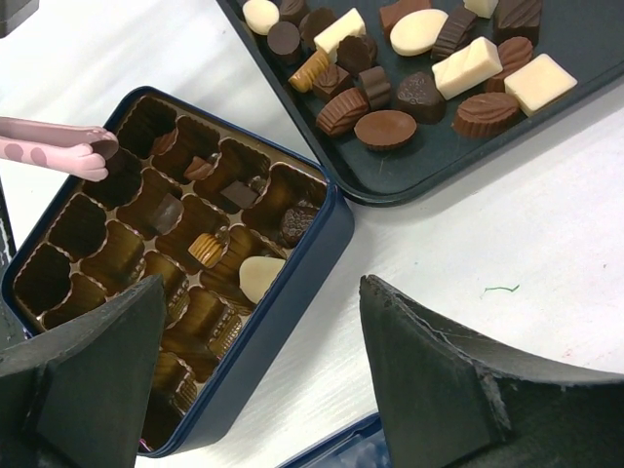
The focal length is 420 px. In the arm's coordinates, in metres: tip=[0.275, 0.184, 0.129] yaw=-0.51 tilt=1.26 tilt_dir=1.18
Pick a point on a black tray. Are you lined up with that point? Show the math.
Black tray: at (602, 36)
Where the gripper would land if lowered straight down: (332, 327)
Offset right in the picture ≈ 0.175 m
Offset up in the picture ≈ 0.162 m
Picture right, in the arm's axes = (cos(yaw), sin(yaw)) = (cos(-0.51), sin(-0.51)) = (0.873, -0.488)
Picture up, in the arm's axes = (-sin(yaw), cos(yaw)) = (0.488, 0.873)
Move = offset right × picture right + offset up × picture up = 0.175 × (0.873, -0.488) + 0.162 × (0.488, 0.873) = (0.232, 0.056) m
Goal = tip + move = (0.275, 0.184) + (0.232, 0.056) = (0.507, 0.240) m
Distance to move = √(0.232² + 0.056²) = 0.239 m
Lined up (within 0.02 m)? 0.239 ≥ 0.02, so no
